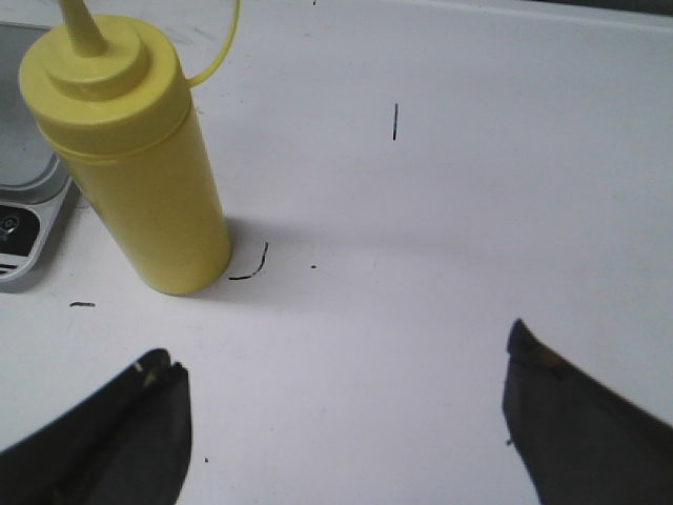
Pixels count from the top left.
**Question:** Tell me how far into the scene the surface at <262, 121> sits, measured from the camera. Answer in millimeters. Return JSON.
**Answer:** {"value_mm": 409}

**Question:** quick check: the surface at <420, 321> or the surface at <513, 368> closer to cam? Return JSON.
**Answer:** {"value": "surface at <513, 368>"}

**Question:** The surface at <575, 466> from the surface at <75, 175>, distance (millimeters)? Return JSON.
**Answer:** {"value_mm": 220}

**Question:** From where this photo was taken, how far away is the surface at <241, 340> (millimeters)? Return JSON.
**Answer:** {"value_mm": 323}

